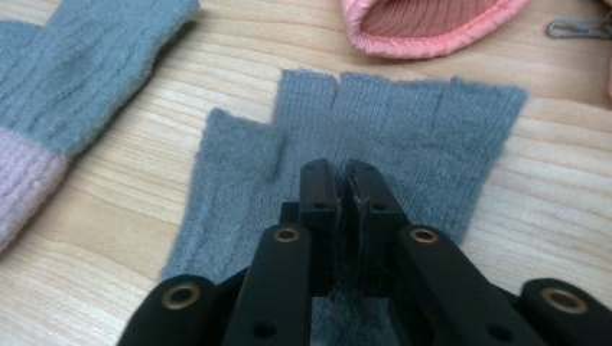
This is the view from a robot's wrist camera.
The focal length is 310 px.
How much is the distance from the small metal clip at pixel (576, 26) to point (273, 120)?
They're about 0.144 m apart.
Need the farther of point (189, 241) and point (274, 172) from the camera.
Point (189, 241), I'd say.
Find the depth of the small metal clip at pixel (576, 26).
Maybe 0.142 m.
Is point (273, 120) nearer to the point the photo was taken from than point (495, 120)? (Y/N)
N
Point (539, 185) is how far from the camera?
Depth: 0.116 m.
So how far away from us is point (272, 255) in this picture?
0.061 m.
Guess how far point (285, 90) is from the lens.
0.122 m, roughly.
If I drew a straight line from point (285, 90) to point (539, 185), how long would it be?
That's roughly 0.102 m.
